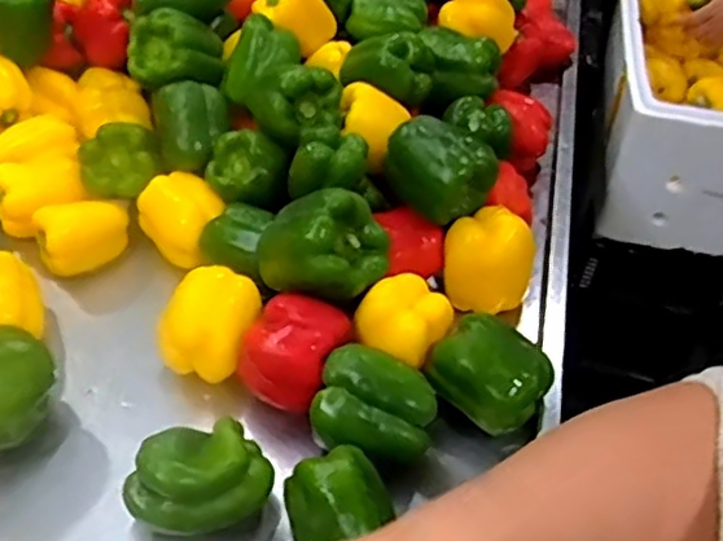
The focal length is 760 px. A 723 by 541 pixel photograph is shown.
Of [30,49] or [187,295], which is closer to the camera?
[187,295]

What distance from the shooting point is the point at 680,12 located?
120.2 centimetres

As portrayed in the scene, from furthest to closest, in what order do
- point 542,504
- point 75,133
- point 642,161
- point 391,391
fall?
point 642,161
point 75,133
point 391,391
point 542,504

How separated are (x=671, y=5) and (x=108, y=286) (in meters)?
0.998

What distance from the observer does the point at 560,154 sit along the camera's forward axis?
989mm

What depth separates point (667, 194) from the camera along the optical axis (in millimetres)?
1128

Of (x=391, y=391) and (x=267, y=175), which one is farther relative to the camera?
(x=267, y=175)

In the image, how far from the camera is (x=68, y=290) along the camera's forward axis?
2.654ft

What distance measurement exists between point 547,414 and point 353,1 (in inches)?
22.89

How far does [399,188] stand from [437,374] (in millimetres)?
215

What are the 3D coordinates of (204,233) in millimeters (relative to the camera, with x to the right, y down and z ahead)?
(-162, -38, 783)

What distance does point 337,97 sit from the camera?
0.806 meters

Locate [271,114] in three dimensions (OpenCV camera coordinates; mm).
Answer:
(-93, -161, 787)

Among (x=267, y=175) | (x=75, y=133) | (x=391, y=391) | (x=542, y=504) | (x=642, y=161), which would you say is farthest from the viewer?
(x=642, y=161)

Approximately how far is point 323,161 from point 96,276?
29.0cm

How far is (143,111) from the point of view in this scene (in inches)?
37.10

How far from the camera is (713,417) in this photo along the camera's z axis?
32.8 centimetres

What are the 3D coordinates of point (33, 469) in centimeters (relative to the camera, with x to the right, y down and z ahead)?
(-28.7, 17.4, 66.5)

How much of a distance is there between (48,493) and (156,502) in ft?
0.396

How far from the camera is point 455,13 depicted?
3.312 feet

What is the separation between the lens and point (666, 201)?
1138 millimetres

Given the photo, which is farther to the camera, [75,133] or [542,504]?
[75,133]

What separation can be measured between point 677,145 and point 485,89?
33.3cm
